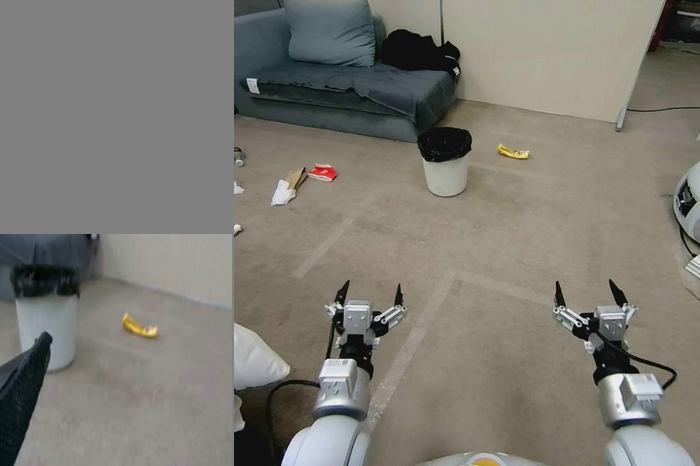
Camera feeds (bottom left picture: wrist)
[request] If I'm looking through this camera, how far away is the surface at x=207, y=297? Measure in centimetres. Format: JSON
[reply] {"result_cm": 184.0}
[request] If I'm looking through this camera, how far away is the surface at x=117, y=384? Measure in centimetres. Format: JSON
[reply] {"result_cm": 99.8}
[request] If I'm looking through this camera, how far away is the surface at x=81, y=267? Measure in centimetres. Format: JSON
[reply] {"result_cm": 182.7}
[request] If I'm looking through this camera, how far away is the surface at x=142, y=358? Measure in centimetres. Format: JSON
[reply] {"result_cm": 116.1}
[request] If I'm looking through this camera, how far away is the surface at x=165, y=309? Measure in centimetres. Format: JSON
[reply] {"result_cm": 166.9}
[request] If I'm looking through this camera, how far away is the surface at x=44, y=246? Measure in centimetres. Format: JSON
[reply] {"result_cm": 142.2}
